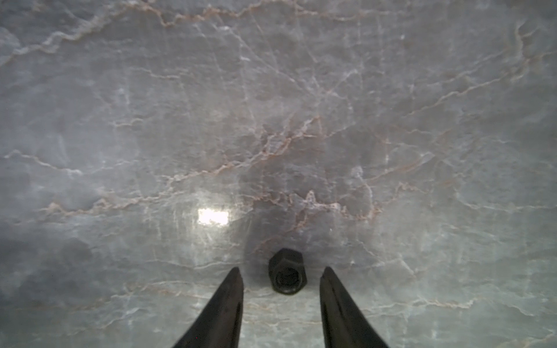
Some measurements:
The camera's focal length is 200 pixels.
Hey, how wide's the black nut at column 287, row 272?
about 1.7 cm
